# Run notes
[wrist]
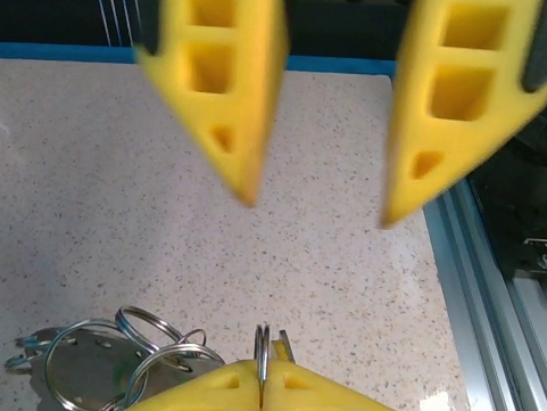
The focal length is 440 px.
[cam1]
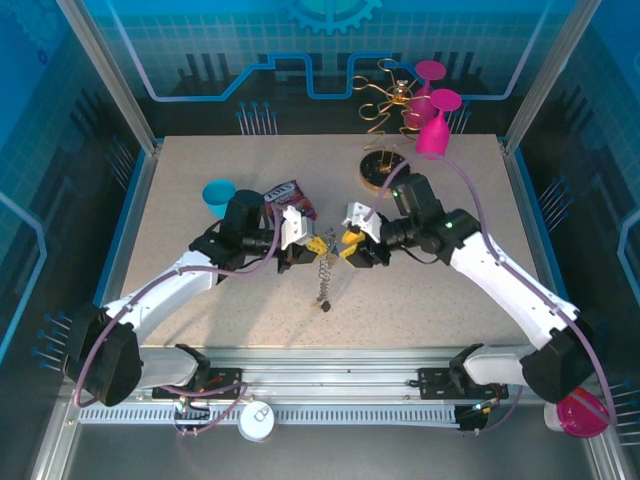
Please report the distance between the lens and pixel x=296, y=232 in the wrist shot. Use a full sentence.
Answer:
Pixel x=296, y=232 in the wrist shot is at a depth of 41.6 cm.
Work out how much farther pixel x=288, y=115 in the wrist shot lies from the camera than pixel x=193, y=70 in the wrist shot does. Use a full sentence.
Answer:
The camera's distance to pixel x=288, y=115 in the wrist shot is greater than its distance to pixel x=193, y=70 in the wrist shot by 46.1 cm.
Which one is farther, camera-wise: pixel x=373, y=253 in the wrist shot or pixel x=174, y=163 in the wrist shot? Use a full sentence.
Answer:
Of the pair pixel x=373, y=253 in the wrist shot and pixel x=174, y=163 in the wrist shot, the one farther out is pixel x=174, y=163 in the wrist shot.
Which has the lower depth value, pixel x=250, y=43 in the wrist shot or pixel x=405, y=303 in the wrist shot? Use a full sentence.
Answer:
Between pixel x=250, y=43 in the wrist shot and pixel x=405, y=303 in the wrist shot, the one that comes first in depth is pixel x=250, y=43 in the wrist shot.
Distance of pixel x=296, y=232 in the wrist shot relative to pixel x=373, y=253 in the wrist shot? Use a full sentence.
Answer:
The Euclidean distance from pixel x=373, y=253 in the wrist shot to pixel x=296, y=232 in the wrist shot measures 7.2 cm.
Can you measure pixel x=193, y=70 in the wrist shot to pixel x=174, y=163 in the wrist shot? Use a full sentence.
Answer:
Pixel x=193, y=70 in the wrist shot and pixel x=174, y=163 in the wrist shot sit about 39.9 cm from each other.
